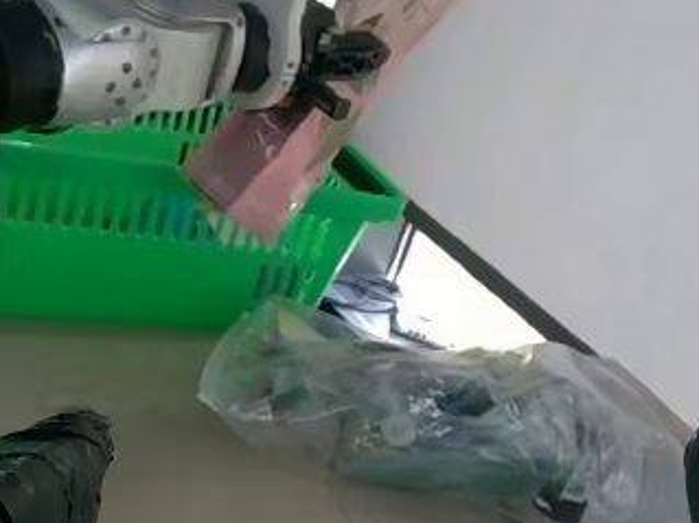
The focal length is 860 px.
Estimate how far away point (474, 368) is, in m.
0.479
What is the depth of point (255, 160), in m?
0.471
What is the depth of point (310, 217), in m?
0.546
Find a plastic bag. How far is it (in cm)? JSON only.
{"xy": [531, 432], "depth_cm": 45.4}
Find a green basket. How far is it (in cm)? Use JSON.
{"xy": [104, 235], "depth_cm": 52.8}
